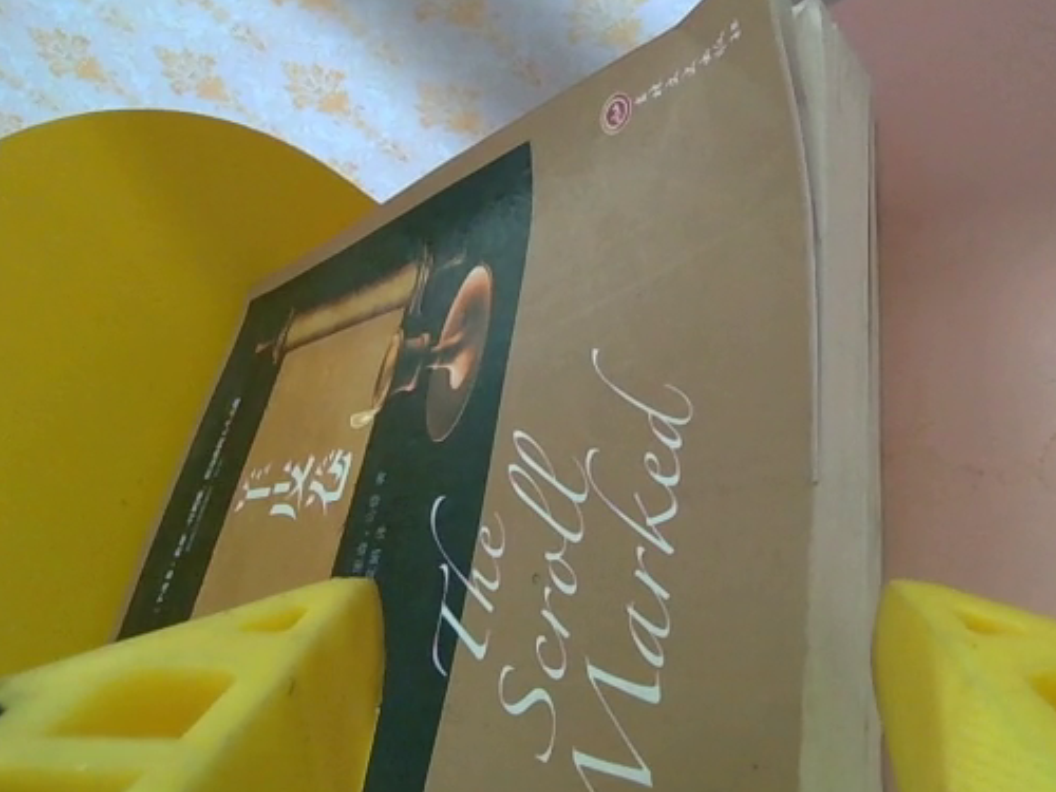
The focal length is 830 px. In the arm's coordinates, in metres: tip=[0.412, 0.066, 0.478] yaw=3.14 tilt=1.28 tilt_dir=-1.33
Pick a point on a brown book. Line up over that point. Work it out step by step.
Brown book: at (564, 400)
Spot straight below the gripper: (700, 653)
Gap right in the image ≈ -0.020 m
Gap up in the image ≈ 0.044 m
Image right, in the arm's axes = (cos(yaw), sin(yaw)) = (cos(3.14), sin(3.14)) = (-1.000, 0.002)
Image up, in the arm's axes = (-sin(yaw), cos(yaw)) = (-0.002, -1.000)
Move = gap right * image right + gap up * image up = -0.020 * (-1.000, 0.002) + 0.044 * (-0.002, -1.000) = (0.020, -0.044) m
Goal = tip + move = (0.412, 0.066) + (0.020, -0.044) = (0.432, 0.022) m
Length of the move = sqrt(0.020^2 + (-0.044)^2) = 0.048 m
Lined up to begin with (within 0.02 m)? 0.048 >= 0.02, so no
